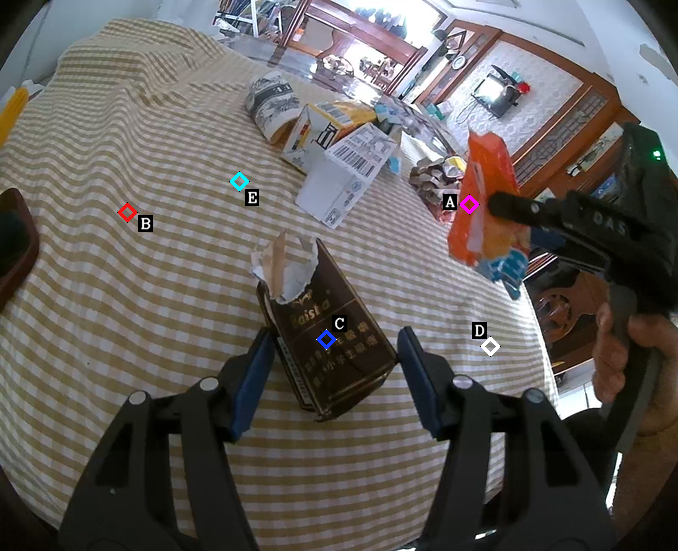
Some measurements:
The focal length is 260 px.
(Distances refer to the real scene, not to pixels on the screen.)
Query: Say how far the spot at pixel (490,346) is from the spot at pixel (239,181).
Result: About 286 mm apart.
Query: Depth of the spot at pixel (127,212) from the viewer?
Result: About 117 mm from the camera.
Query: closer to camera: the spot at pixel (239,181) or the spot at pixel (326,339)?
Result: That would be the spot at pixel (326,339).
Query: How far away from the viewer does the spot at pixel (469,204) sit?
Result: 174 mm.
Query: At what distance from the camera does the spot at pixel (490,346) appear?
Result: I'd estimate 234 mm.
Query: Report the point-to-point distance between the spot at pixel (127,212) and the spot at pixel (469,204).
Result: It's about 232 mm.
